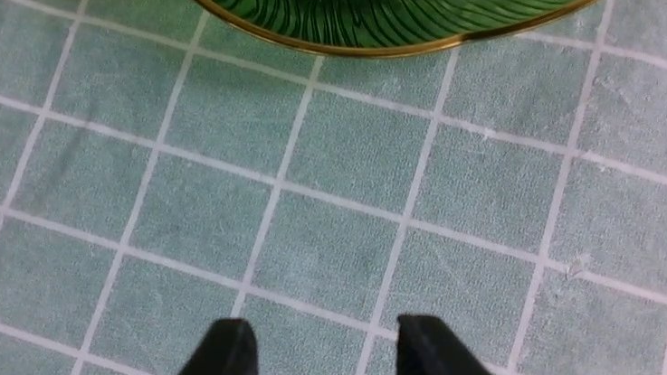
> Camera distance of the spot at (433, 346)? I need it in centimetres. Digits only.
10.4
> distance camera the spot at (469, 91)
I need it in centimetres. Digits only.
29.9
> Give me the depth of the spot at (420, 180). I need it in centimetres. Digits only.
29.2
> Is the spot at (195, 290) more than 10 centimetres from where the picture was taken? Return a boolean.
True
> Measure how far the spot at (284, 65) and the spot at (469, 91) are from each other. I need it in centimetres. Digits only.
6.8
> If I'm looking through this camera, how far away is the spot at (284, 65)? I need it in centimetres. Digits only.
30.5
